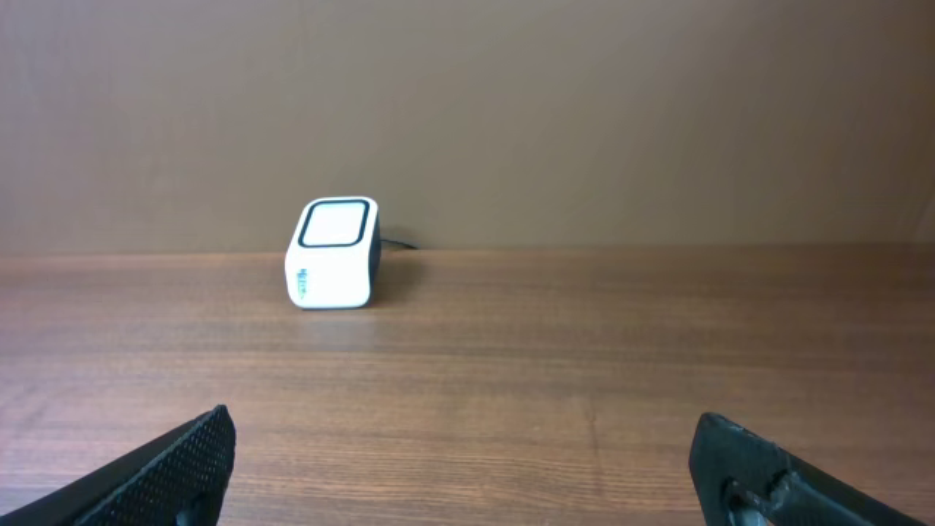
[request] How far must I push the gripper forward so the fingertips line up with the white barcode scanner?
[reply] 37.7 centimetres.
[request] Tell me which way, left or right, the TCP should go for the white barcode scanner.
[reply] Left.
